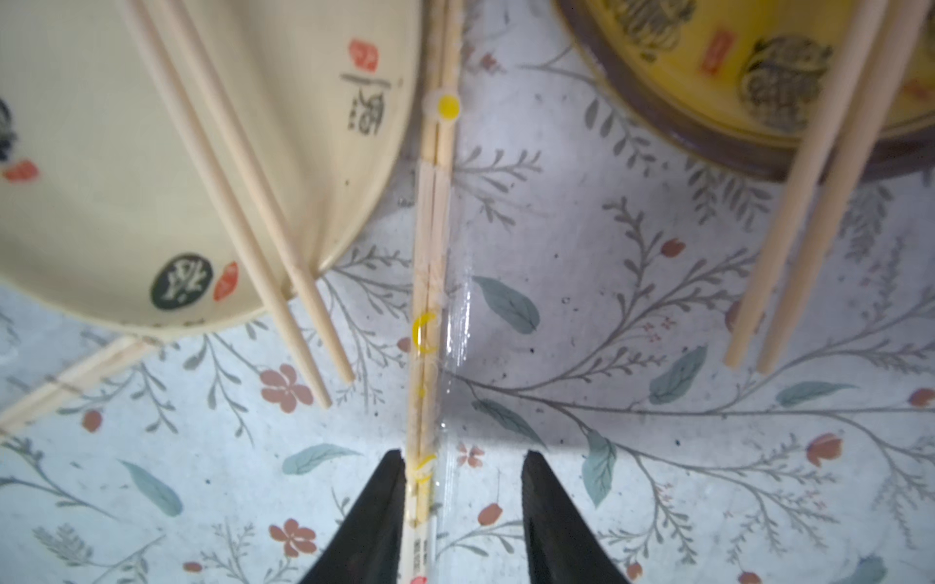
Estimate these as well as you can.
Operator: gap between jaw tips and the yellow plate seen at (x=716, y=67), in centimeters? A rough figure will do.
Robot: 12 centimeters
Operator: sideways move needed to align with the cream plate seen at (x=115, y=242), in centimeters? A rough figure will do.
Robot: left: 11 centimeters
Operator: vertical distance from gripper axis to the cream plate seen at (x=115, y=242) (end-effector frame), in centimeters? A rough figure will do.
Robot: up: 5 centimeters
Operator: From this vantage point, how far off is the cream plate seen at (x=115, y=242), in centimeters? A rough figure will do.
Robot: 10 centimeters
